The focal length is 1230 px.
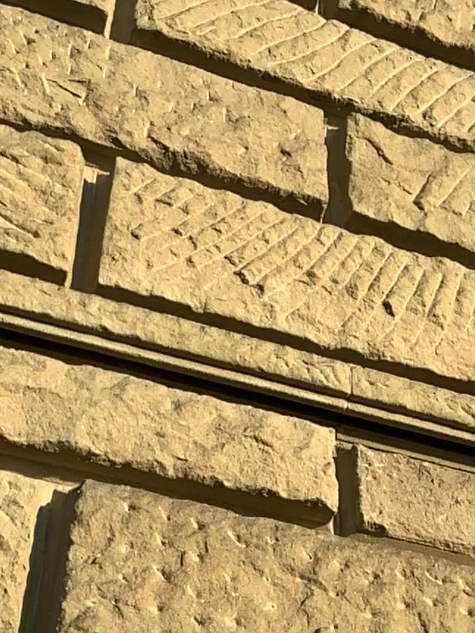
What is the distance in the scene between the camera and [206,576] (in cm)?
242

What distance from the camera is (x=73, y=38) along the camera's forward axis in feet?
11.4

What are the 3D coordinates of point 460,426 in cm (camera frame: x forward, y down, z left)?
(301, 27, -55)

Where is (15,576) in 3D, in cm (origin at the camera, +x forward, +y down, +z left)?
(232, 49, 42)

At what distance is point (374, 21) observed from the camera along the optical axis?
4.10 metres

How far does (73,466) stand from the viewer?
8.35 ft

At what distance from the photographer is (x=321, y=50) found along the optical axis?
12.8 feet

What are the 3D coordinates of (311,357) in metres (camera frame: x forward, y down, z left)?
(2.98, 0.10, -0.18)

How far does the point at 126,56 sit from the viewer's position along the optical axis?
351 centimetres

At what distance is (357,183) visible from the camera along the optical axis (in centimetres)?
350

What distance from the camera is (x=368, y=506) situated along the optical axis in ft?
9.15

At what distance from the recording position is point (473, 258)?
3.44 m

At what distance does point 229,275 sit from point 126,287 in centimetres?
28
